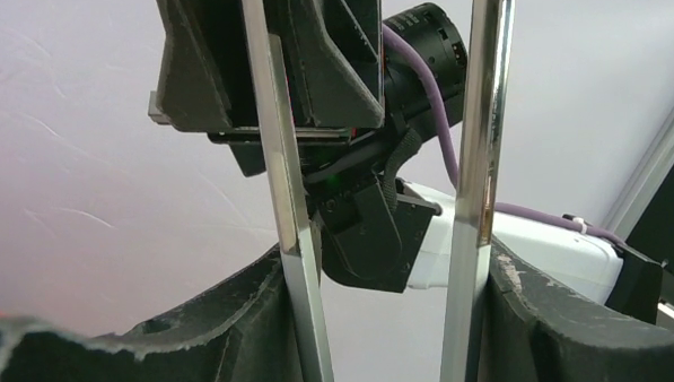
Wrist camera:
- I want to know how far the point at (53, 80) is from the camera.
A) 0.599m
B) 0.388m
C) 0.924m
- A) 0.599m
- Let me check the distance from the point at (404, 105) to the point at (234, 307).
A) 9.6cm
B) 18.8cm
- B) 18.8cm
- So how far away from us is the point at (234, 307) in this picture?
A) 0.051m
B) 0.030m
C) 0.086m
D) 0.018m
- C) 0.086m
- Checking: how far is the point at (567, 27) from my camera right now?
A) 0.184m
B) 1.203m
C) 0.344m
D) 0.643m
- D) 0.643m
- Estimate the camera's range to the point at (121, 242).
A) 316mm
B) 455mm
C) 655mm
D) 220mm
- C) 655mm
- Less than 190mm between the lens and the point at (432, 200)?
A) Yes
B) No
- B) No
